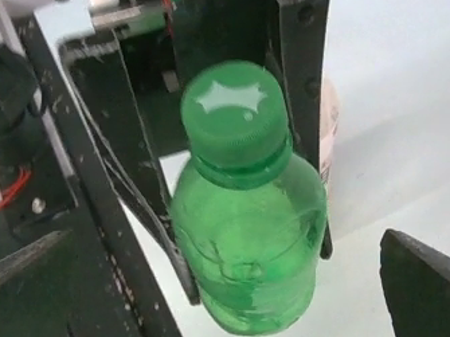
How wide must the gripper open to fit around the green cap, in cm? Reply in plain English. Around 2.8 centimetres, I'd say.
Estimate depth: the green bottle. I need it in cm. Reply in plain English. Roughly 16.4 centimetres from the viewpoint.
